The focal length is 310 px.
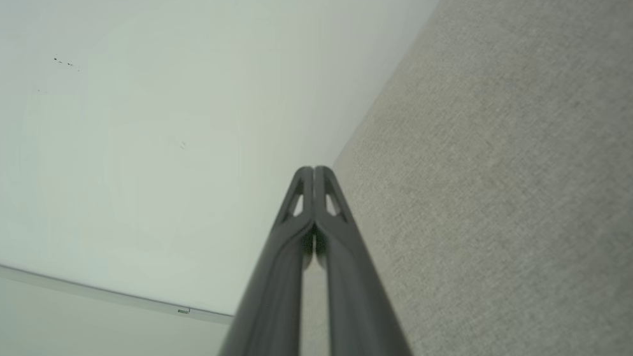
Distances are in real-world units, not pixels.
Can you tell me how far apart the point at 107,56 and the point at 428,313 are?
25.76 inches

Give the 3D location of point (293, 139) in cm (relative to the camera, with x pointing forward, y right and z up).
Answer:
(66.2, -5.0, 8.4)

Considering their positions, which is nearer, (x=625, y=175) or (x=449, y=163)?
(x=625, y=175)

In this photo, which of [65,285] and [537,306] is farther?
[65,285]

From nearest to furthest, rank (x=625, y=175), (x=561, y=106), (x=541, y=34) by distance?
1. (x=625, y=175)
2. (x=561, y=106)
3. (x=541, y=34)

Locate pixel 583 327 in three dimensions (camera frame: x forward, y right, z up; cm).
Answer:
(12.9, 10.9, -6.2)

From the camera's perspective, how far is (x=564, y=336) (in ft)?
0.440

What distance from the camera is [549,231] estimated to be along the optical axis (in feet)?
0.496

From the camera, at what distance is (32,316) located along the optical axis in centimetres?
82.9

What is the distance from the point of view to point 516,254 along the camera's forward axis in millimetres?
162

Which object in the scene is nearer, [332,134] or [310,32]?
[310,32]

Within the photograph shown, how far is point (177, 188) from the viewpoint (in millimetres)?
731

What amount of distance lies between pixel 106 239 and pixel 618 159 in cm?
99.6

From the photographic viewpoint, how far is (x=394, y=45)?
556mm

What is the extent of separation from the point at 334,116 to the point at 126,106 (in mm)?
421

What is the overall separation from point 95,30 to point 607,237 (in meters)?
0.709

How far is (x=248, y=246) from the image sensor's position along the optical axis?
861 millimetres

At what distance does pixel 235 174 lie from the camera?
714mm

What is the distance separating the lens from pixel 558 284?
14.1 cm

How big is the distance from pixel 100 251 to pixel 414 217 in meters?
0.922

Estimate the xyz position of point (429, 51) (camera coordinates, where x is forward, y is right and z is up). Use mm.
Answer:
(315, 116, 130)

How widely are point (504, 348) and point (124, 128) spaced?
2.345ft

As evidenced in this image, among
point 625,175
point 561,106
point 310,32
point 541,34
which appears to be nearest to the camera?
point 625,175
